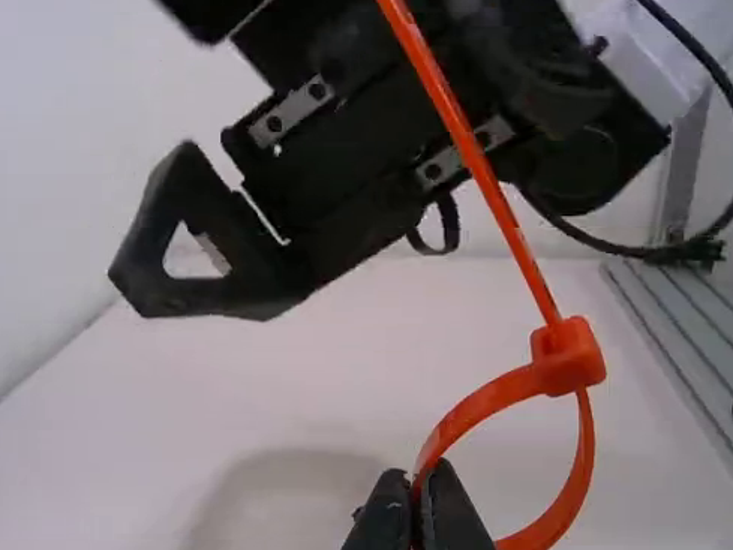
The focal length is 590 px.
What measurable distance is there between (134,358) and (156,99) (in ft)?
1.36

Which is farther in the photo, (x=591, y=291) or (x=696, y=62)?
(x=591, y=291)

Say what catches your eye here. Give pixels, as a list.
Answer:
- red cable tie [567, 354]

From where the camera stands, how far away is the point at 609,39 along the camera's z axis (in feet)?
0.84

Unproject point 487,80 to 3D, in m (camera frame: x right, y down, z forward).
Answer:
(0.040, -0.065, 0.192)

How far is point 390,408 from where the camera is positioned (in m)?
0.56

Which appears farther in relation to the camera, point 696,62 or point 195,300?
point 696,62

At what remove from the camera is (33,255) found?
2.197ft

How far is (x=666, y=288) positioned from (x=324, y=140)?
64.5 cm

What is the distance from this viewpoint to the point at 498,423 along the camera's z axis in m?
0.53

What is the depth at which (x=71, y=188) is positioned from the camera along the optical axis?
73.3 cm

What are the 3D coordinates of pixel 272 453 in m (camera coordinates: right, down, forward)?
(-0.080, 0.152, 0.504)

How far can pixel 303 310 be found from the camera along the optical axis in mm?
769

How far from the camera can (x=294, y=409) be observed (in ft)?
1.85

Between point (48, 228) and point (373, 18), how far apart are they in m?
0.63

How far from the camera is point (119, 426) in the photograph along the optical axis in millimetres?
551

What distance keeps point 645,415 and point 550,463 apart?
12.3cm
